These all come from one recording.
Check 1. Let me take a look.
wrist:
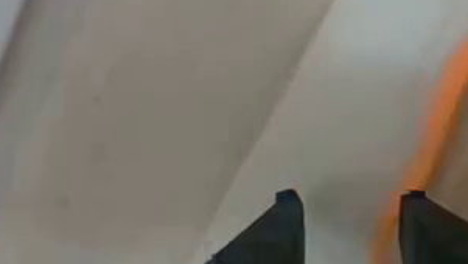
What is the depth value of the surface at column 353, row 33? 10.4 centimetres
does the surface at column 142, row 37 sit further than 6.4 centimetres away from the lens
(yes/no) yes
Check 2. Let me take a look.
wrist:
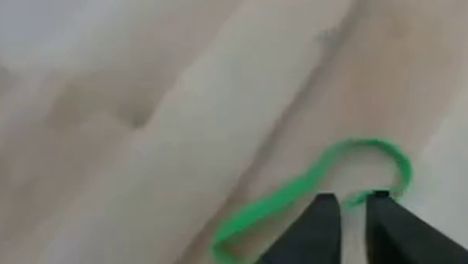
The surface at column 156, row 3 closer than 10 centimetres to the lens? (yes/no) no
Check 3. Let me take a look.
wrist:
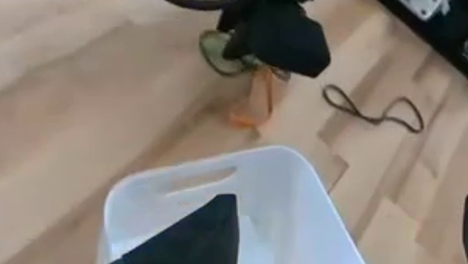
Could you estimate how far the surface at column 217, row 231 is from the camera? 8.8 centimetres
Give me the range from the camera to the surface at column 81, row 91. 39.9 centimetres
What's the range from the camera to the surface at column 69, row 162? 36.2 centimetres
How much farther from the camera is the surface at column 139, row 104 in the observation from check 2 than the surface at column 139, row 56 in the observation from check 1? 7.3 centimetres
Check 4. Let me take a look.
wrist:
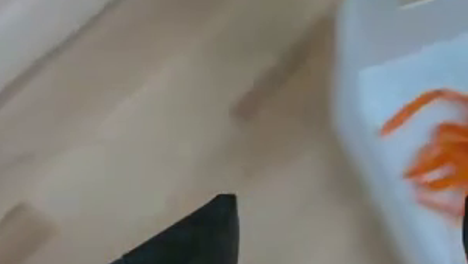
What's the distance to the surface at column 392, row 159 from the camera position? 25.4 centimetres
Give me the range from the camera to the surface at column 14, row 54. 28.0 centimetres
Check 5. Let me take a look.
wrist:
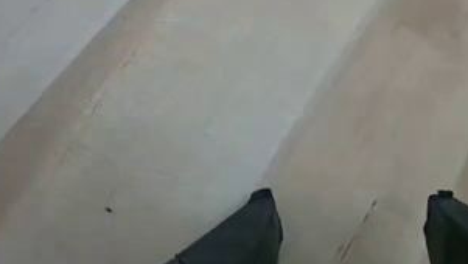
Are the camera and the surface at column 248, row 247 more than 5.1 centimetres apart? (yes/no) yes
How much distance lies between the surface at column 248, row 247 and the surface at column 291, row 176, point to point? 3.8 centimetres
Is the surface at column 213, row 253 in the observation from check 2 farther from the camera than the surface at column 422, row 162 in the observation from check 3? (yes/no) no
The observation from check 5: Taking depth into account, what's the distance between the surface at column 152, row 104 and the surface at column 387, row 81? 5.9 centimetres
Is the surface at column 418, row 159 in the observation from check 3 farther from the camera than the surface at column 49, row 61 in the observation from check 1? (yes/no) yes
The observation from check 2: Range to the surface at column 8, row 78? 18.3 centimetres
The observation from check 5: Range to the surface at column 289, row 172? 11.5 centimetres
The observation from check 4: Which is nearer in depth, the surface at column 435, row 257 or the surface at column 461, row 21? the surface at column 435, row 257
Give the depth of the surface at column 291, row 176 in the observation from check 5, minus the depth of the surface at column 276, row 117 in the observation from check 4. -15.1 centimetres
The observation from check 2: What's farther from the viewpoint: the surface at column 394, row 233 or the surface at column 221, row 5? the surface at column 221, row 5
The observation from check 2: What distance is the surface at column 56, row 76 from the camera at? 18.3 centimetres
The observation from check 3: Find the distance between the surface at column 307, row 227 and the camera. 34.0 centimetres
